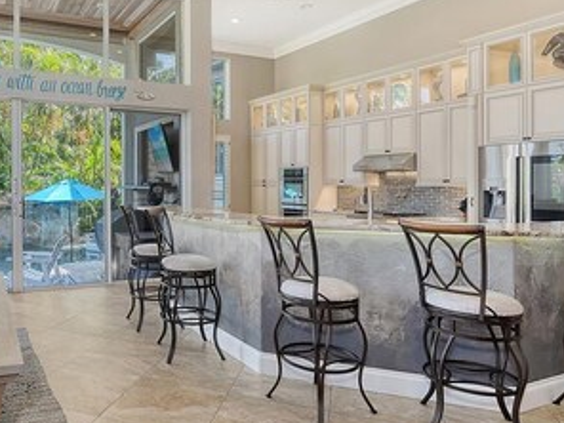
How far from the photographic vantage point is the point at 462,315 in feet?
9.29

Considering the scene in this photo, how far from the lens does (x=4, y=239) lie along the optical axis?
5030mm

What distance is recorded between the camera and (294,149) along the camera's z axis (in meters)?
8.04

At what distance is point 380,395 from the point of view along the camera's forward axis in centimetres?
333

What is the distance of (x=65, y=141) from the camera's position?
5.41 metres

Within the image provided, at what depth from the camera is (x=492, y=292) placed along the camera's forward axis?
117 inches

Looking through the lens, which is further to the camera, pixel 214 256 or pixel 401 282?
pixel 214 256

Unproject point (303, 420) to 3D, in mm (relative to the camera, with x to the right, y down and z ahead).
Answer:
(80, 1123, 2871)

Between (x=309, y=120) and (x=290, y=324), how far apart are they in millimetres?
4766

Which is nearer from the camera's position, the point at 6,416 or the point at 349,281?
the point at 6,416

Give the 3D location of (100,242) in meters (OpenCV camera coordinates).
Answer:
(-2.23, 0.39, 5.78)

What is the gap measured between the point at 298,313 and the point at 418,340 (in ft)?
2.30

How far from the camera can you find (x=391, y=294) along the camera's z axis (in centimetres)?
334

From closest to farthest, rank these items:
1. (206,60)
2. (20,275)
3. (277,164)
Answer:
(20,275) → (206,60) → (277,164)

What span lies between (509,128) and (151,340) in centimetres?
406

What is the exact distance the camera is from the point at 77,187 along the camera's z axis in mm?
5557

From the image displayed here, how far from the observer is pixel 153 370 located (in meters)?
3.34

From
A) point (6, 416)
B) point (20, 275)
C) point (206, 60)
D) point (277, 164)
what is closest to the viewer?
point (6, 416)

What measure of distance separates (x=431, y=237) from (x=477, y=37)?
3504 millimetres

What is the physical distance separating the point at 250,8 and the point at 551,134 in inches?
165

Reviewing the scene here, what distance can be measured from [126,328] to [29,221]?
6.61 ft

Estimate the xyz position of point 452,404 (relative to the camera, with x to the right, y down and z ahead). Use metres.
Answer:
(0.92, 1.11, 3.28)
